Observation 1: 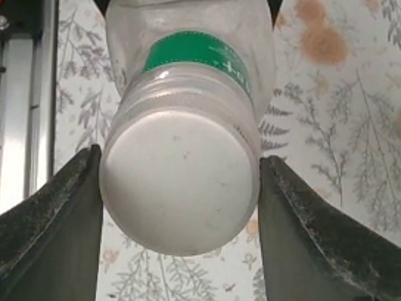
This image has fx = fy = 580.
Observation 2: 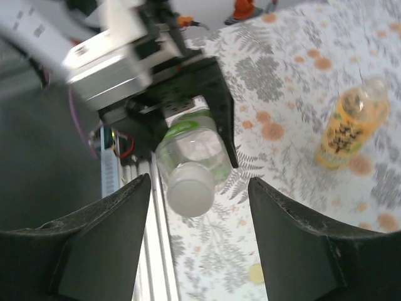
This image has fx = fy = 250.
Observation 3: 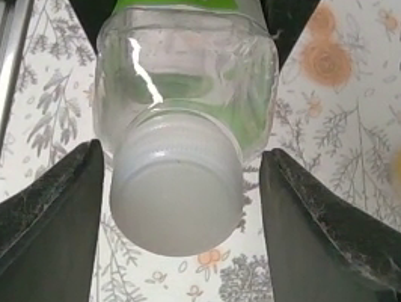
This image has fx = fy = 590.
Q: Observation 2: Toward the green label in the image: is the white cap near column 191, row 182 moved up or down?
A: up
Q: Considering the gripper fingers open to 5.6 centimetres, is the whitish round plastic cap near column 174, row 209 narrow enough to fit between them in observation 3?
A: yes
